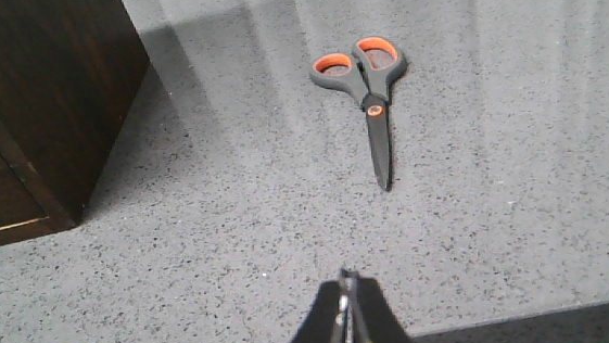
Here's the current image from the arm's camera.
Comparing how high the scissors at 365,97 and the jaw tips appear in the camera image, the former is higher.
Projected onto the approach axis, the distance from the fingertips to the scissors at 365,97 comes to 29.8 centimetres.
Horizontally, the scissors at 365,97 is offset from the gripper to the right.
